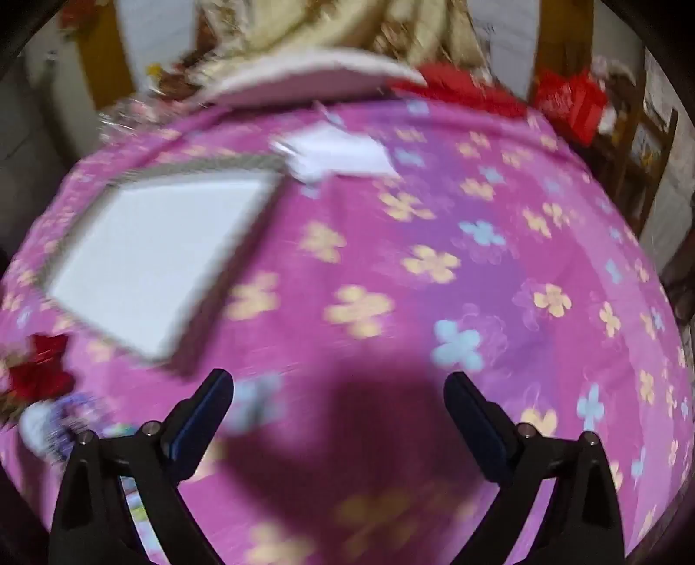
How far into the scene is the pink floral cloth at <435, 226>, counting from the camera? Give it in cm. Somewhere near 22.3 cm.
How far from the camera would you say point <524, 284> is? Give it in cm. Point <524, 284> sits about 18.5 cm away.
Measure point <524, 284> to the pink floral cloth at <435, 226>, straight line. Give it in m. Best guess: 0.097 m.
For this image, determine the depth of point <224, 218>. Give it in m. Depth: 0.240 m.
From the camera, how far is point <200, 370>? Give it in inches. Its depth is about 6.2 in.
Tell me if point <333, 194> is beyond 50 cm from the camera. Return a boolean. false
